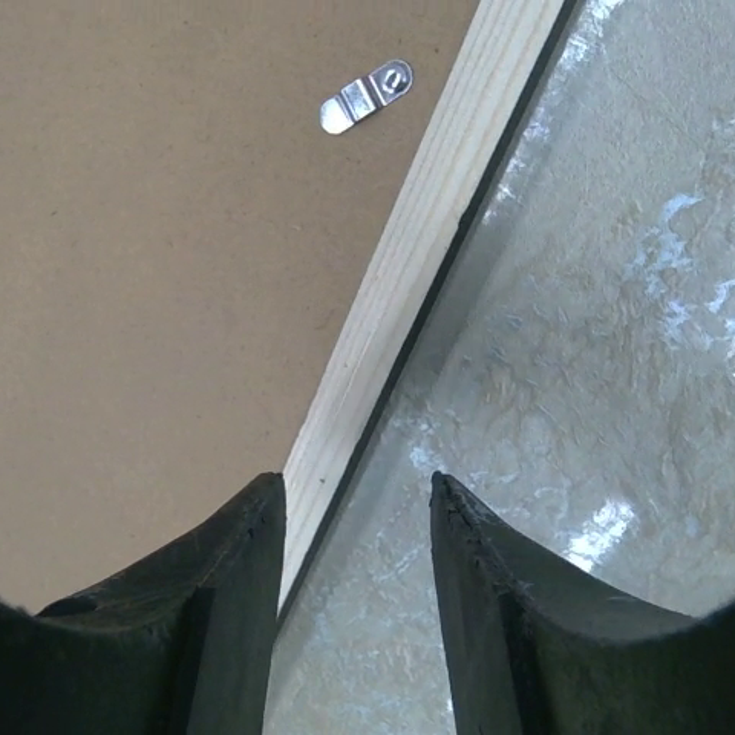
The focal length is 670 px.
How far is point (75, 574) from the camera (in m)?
0.220
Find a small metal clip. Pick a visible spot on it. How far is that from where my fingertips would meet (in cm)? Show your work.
Where the fingertips would meet: pixel (356, 495), depth ≈ 14.8 cm
Small metal clip: pixel (386, 83), depth ≈ 14.8 cm
Ahead = object depth − fingertip depth = 14.8 − 14.8 = 0.0 cm
Right of the fingertips ≈ 0.7 cm
Down from the fingertips ≈ -9.2 cm
Straight-line distance = √(ahead² + right² + down²) = √(0.0² + 0.7² + (-9.2)²) = 9.2 cm
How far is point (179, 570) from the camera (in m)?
0.088
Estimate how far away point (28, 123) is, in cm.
17.8
